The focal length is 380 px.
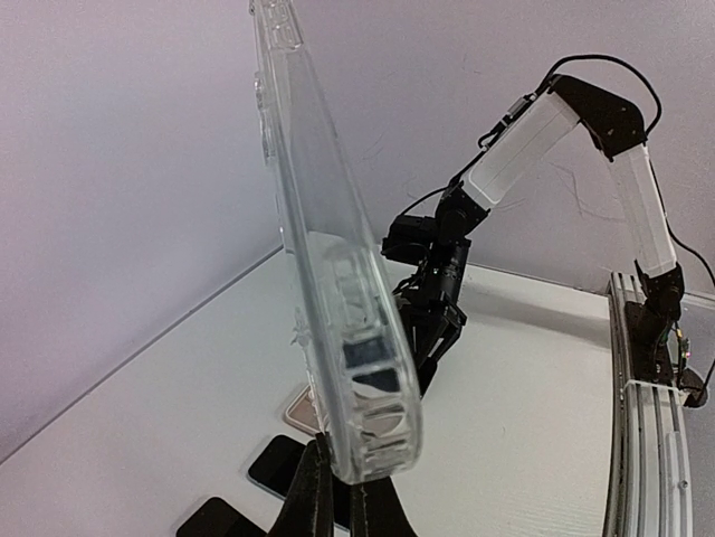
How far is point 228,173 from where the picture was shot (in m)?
0.715

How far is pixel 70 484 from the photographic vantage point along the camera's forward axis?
339 mm

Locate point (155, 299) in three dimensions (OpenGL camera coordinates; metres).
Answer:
(-0.337, -0.065, -0.614)

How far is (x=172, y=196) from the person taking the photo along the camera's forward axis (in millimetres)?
609

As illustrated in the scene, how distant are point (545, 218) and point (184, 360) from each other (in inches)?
27.58

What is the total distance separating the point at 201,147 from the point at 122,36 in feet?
0.829

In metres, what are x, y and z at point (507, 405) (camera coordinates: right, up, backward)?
(0.211, -0.188, -0.445)

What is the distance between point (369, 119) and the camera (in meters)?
0.770

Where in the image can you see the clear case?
[335,280]

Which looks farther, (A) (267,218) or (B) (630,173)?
(A) (267,218)

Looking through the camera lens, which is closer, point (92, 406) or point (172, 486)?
point (172, 486)

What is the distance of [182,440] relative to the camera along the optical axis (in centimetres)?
42.2

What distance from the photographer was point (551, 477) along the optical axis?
0.344m

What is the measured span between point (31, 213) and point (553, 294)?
868 mm

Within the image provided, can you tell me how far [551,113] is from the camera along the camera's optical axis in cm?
38.1

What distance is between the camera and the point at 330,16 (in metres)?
0.692

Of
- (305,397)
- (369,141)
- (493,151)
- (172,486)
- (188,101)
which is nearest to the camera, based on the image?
(172,486)

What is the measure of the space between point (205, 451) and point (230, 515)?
0.327 feet
